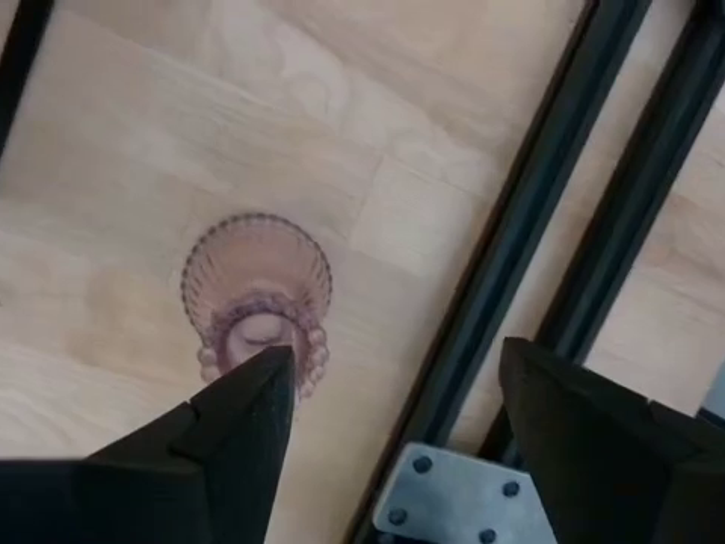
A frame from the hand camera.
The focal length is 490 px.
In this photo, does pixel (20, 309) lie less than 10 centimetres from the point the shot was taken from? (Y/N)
N.
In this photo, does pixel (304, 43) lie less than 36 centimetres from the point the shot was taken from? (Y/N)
Y.
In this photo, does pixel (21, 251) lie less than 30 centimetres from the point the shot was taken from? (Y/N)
Y.
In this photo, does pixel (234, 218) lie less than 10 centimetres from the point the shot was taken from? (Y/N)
N.
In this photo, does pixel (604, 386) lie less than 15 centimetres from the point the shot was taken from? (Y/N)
Y.
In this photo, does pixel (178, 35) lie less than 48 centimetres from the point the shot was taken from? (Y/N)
Y.
